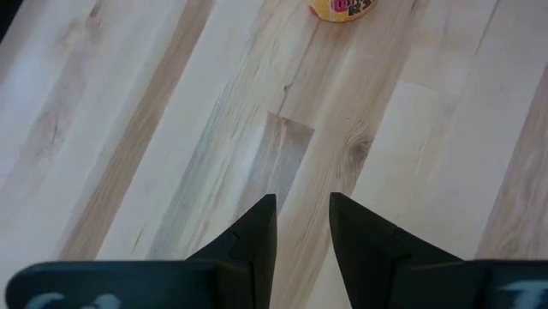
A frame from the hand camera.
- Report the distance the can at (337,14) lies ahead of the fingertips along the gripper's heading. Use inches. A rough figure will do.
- 6 inches
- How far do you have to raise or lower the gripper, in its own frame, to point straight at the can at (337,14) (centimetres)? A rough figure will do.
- up: 9 centimetres
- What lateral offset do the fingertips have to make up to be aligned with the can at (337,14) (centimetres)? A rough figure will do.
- right: 4 centimetres
